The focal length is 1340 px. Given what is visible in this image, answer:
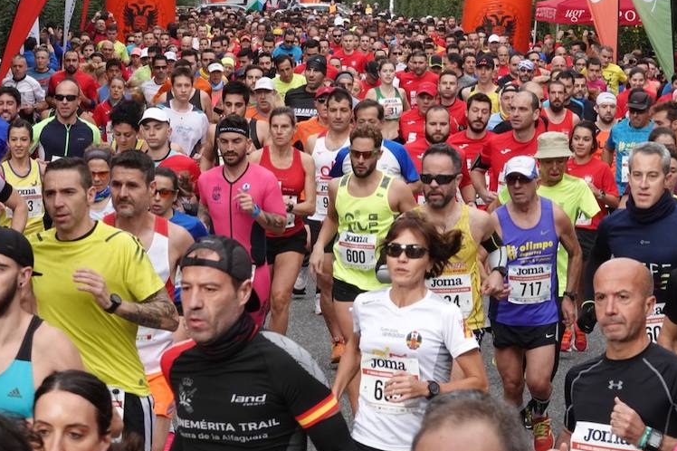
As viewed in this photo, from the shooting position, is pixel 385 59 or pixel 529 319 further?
pixel 385 59

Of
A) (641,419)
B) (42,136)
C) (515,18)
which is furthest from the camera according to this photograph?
(515,18)

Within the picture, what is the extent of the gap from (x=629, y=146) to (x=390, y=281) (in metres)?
6.05

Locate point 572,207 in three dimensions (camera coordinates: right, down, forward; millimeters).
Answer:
(1478, -112, 8516)

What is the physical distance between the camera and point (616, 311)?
4.69 metres

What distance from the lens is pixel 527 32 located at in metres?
31.7

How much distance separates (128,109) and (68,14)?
10346mm

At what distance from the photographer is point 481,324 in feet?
23.5

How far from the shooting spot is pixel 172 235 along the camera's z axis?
21.4ft

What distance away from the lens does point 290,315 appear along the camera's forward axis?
10801 millimetres

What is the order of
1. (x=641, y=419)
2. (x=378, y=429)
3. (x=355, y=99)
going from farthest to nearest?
(x=355, y=99)
(x=378, y=429)
(x=641, y=419)

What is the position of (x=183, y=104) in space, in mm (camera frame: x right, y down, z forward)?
(-1354, -1054, 11683)

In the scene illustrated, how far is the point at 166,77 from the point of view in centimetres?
1522

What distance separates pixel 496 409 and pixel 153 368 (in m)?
4.02

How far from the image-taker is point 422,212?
6607 mm

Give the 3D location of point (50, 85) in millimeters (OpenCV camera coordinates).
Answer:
(-3300, -1601, 15307)

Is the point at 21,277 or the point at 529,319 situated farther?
the point at 529,319

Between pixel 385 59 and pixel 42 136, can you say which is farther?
pixel 385 59

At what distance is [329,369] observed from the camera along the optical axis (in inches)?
360

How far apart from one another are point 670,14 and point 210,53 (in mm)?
6258

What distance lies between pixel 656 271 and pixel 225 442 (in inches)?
129

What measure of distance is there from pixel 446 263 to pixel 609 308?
1.15 metres

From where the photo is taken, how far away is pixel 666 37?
15.6 metres
